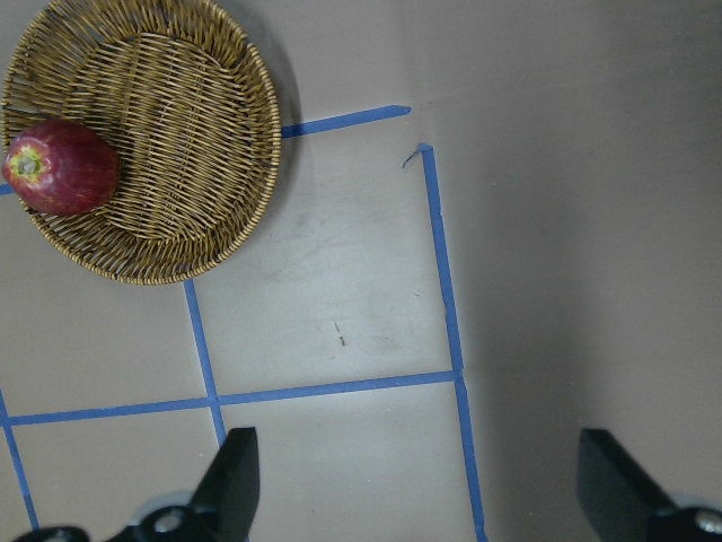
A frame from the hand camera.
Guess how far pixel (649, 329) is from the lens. Roughly 445 millimetres
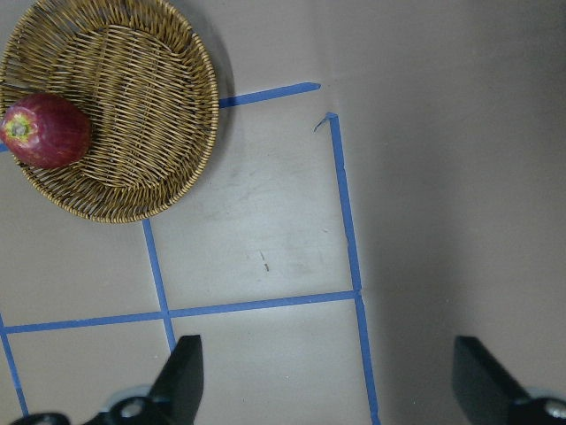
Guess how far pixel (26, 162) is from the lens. Roughly 430 millimetres
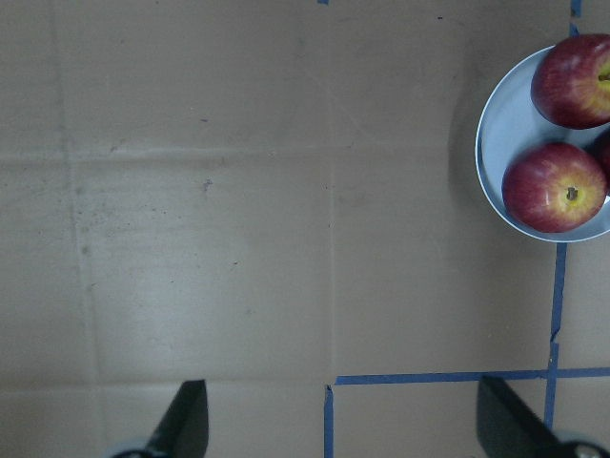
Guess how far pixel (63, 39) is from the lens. Roughly 405 millimetres
